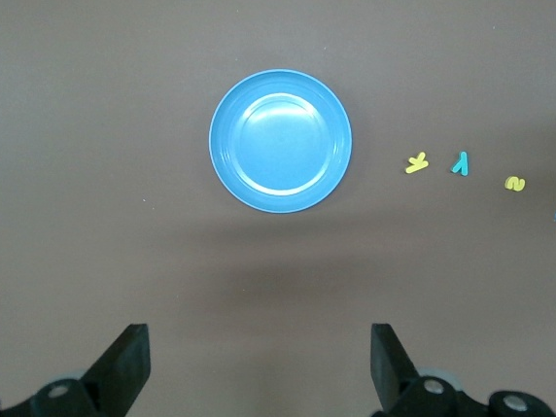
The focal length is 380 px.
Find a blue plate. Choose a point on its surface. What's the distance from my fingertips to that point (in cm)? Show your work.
Where the fingertips would meet: at (261, 332), depth ~ 16.4 cm
Blue plate: at (280, 129), depth ~ 53.6 cm
Forward = object depth - fingertip depth = 53.6 - 16.4 = 37.2 cm
Right of the fingertips ~ 0.4 cm
Down from the fingertips ~ -14.8 cm
Distance = sqrt(forward**2 + right**2 + down**2) = sqrt(37.2**2 + 0.4**2 + (-14.8)**2) = 40.0 cm
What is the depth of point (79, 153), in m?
0.549
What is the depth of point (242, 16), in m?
0.520
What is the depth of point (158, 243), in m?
0.567
